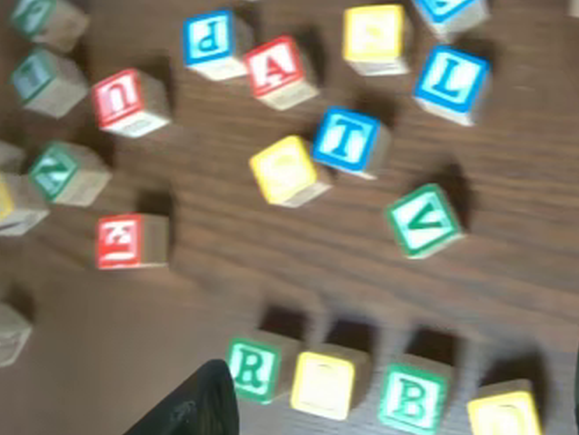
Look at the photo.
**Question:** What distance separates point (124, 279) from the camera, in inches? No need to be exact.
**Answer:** Somewhere near 16 in.

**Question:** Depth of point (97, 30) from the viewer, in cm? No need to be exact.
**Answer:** About 42 cm.

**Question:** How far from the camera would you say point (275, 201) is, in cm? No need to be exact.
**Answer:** It's 32 cm away.

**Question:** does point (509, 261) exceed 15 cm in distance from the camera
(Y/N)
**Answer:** Y.

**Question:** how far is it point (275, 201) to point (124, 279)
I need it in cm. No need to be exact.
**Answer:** Close to 13 cm.

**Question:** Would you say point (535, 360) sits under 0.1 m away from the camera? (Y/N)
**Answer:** N.

